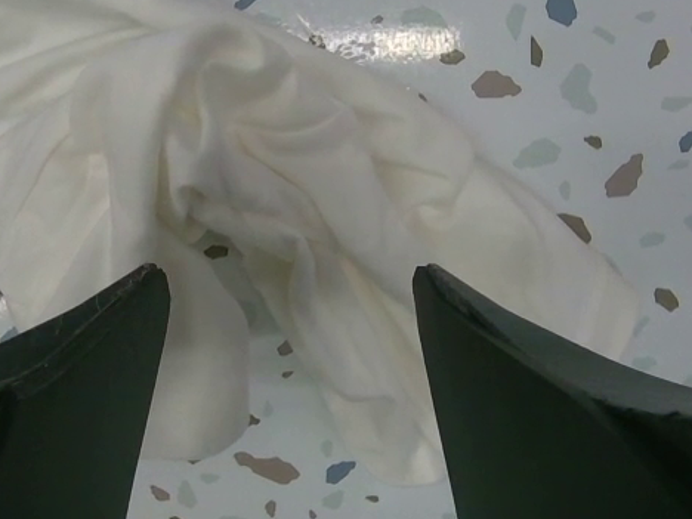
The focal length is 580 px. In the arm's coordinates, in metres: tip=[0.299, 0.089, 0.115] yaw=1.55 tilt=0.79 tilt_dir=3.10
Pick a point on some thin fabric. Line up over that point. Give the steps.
Thin fabric: pixel (37, 121)
Spot straight below the gripper: (288, 257)
Error right in the picture ≈ -0.076 m
Error up in the picture ≈ 0.041 m
Picture right, in the arm's axes = (cos(yaw), sin(yaw)) = (cos(1.55), sin(1.55)) = (0.021, 1.000)
Picture up, in the arm's axes = (-sin(yaw), cos(yaw)) = (-1.000, 0.021)
Move = error right × picture right + error up × picture up = -0.076 × (0.021, 1.000) + 0.041 × (-1.000, 0.021) = (-0.043, -0.075) m
Goal = tip + move = (0.299, 0.089) + (-0.043, -0.075) = (0.256, 0.014) m
Length of the move = √((-0.043)² + (-0.075)²) = 0.086 m
Lined up already (within 0.02 m)? 0.086 ≥ 0.02, so no
